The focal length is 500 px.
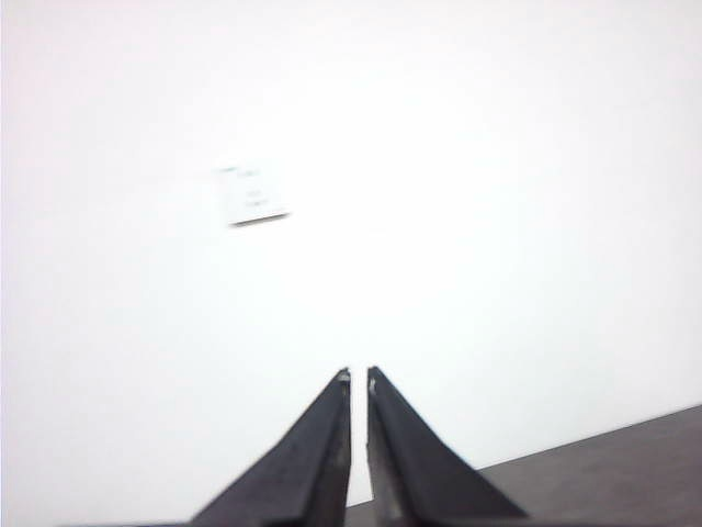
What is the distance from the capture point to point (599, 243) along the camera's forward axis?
2.759 feet

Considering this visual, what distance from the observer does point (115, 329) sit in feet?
2.41

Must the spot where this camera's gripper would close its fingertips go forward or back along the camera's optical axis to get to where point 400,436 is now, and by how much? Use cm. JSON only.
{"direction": "back", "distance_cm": 3.6}

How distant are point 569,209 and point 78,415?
825mm

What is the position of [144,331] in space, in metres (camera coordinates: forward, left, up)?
(0.741, 0.318, -0.099)

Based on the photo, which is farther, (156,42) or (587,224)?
(587,224)

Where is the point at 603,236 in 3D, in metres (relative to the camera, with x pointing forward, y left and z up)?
(0.842, -0.411, 0.046)

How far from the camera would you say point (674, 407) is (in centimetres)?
85.9

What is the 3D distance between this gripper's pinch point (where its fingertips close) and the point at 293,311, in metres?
0.66

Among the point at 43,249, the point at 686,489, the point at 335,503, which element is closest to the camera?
the point at 335,503

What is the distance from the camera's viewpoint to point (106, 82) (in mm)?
744

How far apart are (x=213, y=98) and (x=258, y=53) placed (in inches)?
3.91

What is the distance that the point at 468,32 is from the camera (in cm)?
82.0

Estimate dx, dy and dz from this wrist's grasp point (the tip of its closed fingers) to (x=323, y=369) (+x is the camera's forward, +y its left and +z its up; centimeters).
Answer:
(65.4, 5.8, -13.5)

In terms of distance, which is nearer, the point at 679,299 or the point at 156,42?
the point at 156,42

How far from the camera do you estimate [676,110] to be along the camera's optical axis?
2.847ft

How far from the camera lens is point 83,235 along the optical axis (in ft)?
2.42

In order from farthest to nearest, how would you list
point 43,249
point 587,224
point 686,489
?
point 587,224 > point 43,249 > point 686,489

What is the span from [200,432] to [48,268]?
1.067 ft

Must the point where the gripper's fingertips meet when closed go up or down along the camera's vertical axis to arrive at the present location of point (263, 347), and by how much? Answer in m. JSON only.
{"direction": "down", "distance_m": 0.098}

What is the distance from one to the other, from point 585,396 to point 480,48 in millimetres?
602

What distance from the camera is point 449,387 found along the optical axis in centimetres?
80.2

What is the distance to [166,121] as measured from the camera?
2.475 ft

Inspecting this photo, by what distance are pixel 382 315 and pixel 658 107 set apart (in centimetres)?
60.0

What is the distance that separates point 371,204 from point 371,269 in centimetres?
10.3

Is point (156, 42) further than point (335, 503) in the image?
Yes

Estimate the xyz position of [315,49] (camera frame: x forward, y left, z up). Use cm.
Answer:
(78.6, 6.9, 33.7)
